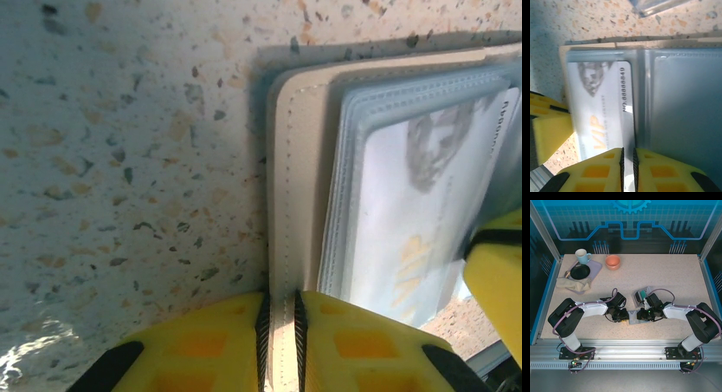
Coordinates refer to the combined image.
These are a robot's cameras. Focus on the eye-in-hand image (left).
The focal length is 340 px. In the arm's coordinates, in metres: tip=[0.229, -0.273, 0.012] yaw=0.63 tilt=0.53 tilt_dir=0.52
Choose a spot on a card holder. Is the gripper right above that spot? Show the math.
Card holder: pixel (299, 150)
Going straight down, the gripper lands at: (281, 307)
Offset right in the picture ≈ 0.003 m
Offset up in the picture ≈ 0.048 m
Picture right, in the arm's axes = (cos(yaw), sin(yaw)) = (cos(0.63), sin(0.63)) = (0.808, 0.589)
Picture up, in the arm's axes = (-sin(yaw), cos(yaw)) = (-0.589, 0.808)
Move = offset right * picture right + offset up * picture up = 0.003 * (0.808, 0.589) + 0.048 * (-0.589, 0.808) = (-0.026, 0.041) m
Goal = tip + move = (0.229, -0.273) + (-0.026, 0.041) = (0.203, -0.232) m
Length of the move = sqrt((-0.026)^2 + 0.041^2) = 0.049 m
Lined up (within 0.02 m)? 0.049 >= 0.02, so no
